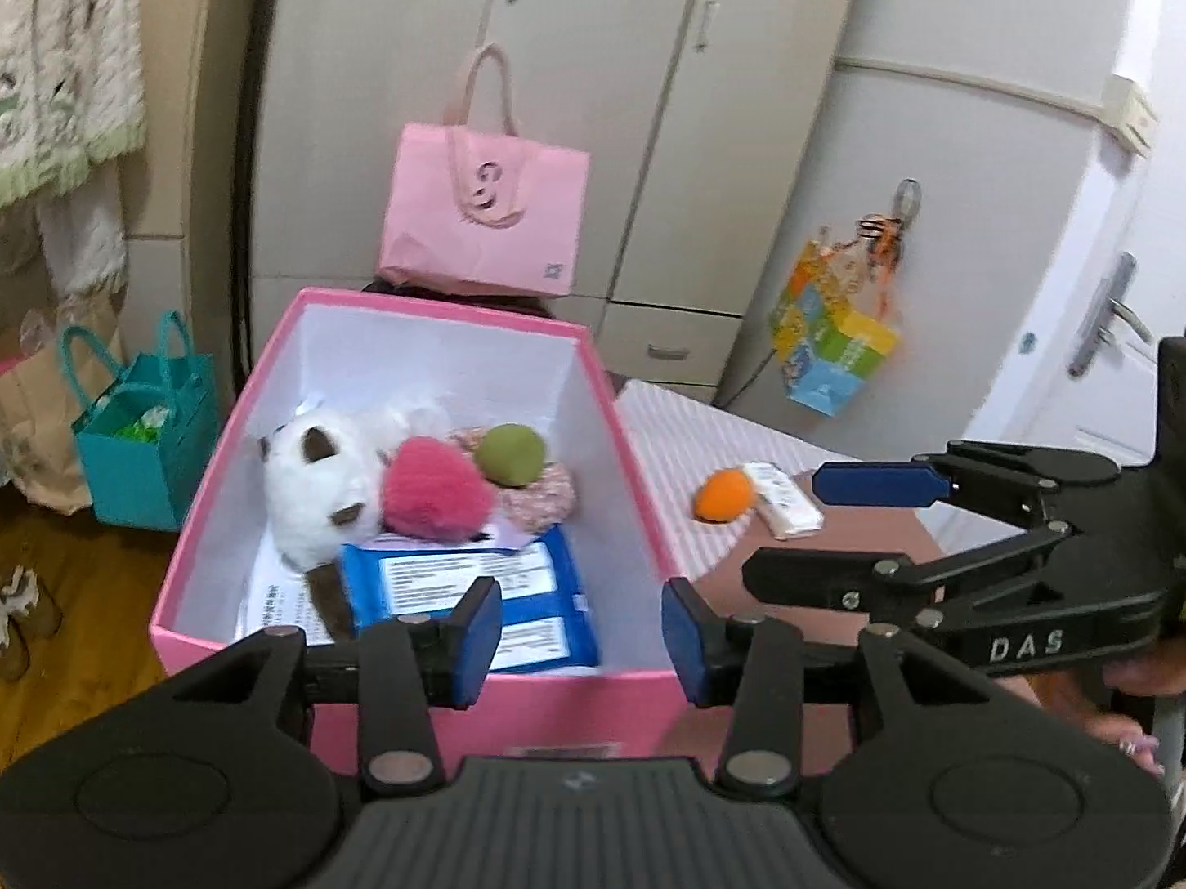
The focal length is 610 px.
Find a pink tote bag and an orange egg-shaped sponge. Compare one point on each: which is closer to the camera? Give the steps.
Pink tote bag: at (485, 215), depth ≈ 92.4 cm
Orange egg-shaped sponge: at (725, 495), depth ≈ 46.4 cm
Comparison: 46.4 < 92.4
Closer to the camera: orange egg-shaped sponge
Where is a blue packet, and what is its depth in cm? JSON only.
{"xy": [543, 606], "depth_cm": 31.9}
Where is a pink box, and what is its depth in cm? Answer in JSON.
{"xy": [348, 348], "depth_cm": 41.2}
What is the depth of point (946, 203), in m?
0.797
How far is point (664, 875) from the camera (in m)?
0.045
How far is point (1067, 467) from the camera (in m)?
0.178
